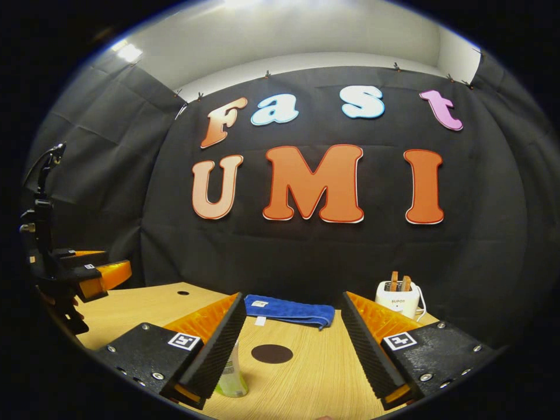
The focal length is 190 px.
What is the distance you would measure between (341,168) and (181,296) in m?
0.750

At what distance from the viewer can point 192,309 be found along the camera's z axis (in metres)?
0.451

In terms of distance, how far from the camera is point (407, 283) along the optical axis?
0.348 m

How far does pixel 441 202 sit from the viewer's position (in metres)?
0.434

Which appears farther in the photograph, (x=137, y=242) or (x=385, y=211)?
(x=137, y=242)

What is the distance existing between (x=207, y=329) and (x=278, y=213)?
1.725 ft

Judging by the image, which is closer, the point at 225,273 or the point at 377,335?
the point at 377,335

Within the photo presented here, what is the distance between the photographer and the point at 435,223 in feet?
1.421

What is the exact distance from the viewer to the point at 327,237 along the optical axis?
548 millimetres

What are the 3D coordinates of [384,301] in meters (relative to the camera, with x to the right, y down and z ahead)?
(0.238, 0.240, 0.332)

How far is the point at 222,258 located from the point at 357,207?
51.5 centimetres

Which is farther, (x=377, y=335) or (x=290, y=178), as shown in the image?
(x=290, y=178)

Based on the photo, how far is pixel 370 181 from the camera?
0.527 m

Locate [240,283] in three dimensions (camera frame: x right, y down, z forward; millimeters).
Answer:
(-147, 299, 617)

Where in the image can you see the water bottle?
[233, 376]

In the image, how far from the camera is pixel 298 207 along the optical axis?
1.922 feet

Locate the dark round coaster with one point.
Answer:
[272, 353]

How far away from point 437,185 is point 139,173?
1.231 metres

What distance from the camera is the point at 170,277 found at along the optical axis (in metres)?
0.687
